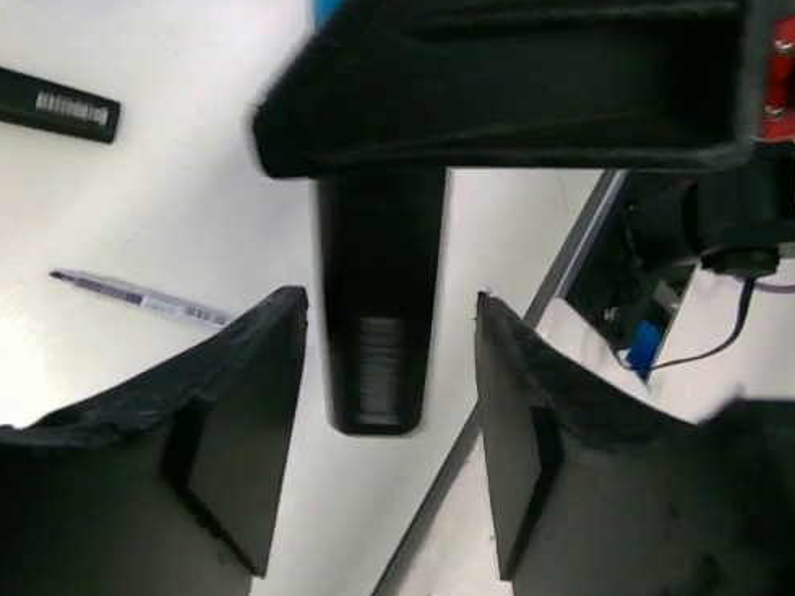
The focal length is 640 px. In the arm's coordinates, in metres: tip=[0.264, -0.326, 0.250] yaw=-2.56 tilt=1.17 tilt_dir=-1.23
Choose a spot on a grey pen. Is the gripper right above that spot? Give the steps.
Grey pen: pixel (169, 306)
Where the gripper would land: (386, 306)
Gap right in the image: about -0.013 m
Gap up in the image: about 0.020 m
Image right, in the arm's axes = (cos(yaw), sin(yaw)) = (cos(-2.56), sin(-2.56)) = (-0.836, -0.549)
Image up, in the arm's axes = (-sin(yaw), cos(yaw)) = (0.549, -0.836)
Move = gap right * image right + gap up * image up = -0.013 * (-0.836, -0.549) + 0.020 * (0.549, -0.836) = (0.022, -0.010) m
Target = tip + move = (0.264, -0.326) + (0.022, -0.010) = (0.286, -0.336) m
Distance to move = sqrt(0.022^2 + (-0.010)^2) = 0.024 m
Lined up (within 0.02 m)? 0.024 >= 0.02, so no
